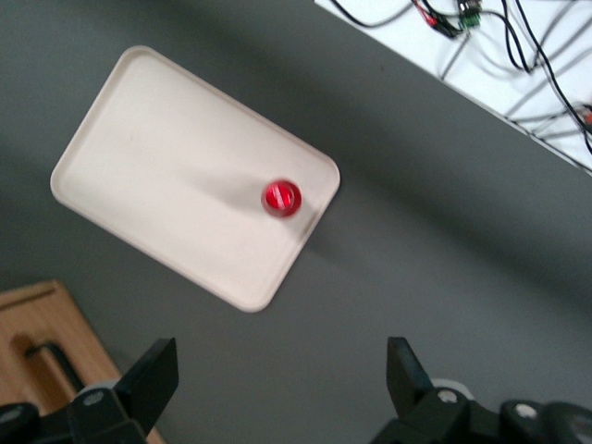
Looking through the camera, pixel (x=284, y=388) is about 56.5 cm away.
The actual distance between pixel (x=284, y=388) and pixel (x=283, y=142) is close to 38.7 cm.
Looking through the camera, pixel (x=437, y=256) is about 56.7 cm away.
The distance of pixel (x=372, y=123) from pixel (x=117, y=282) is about 46.7 cm.
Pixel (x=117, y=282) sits 55.0 cm from the camera.
